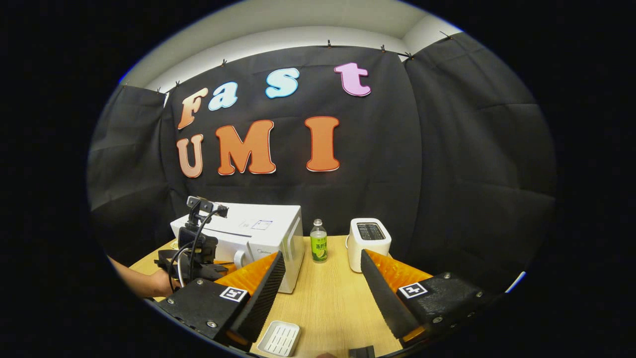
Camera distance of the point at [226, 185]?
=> About 29.5 inches from the camera.
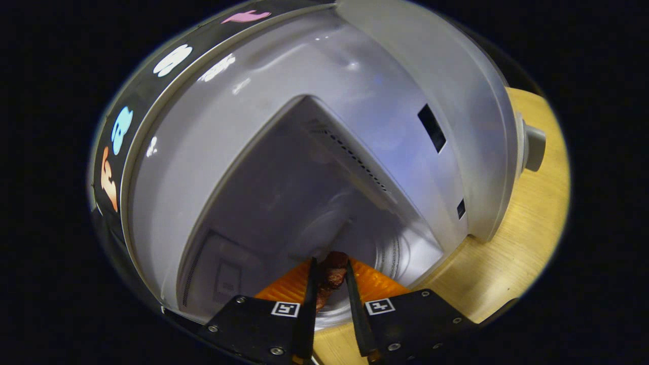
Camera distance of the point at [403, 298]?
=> About 2.3 inches from the camera.
